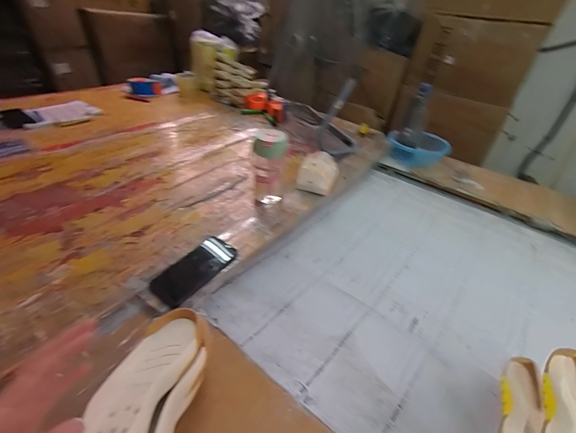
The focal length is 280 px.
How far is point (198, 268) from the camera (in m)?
0.56
